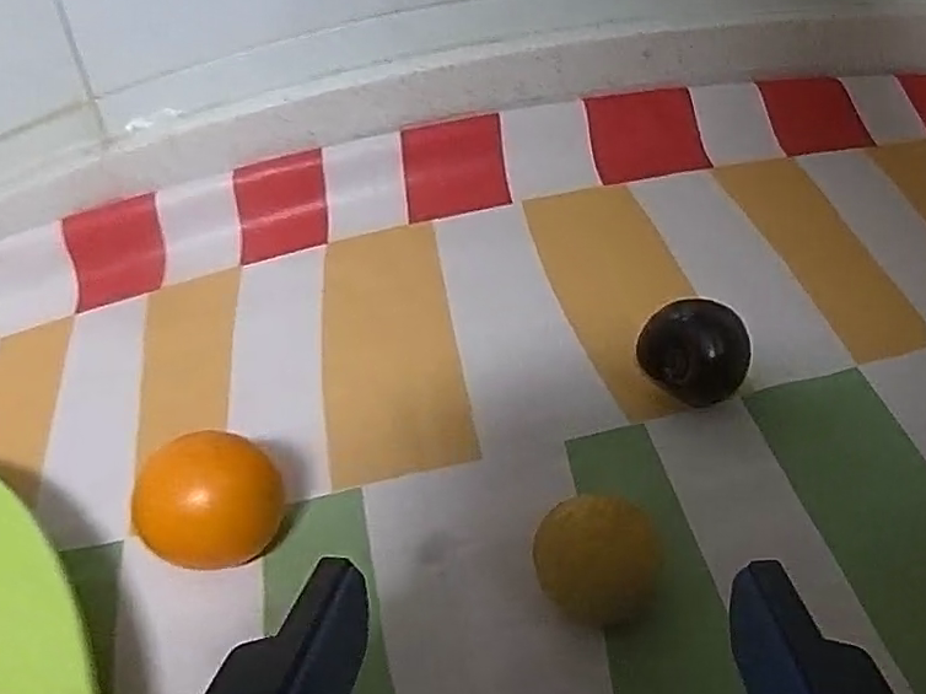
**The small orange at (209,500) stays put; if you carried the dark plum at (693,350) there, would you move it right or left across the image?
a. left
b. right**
a

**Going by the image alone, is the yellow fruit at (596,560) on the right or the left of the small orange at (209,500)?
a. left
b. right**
b

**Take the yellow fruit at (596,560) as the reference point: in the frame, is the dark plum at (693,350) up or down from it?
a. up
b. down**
a

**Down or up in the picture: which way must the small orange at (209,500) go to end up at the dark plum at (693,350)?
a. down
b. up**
b

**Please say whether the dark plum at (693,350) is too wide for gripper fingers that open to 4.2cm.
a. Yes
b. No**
b

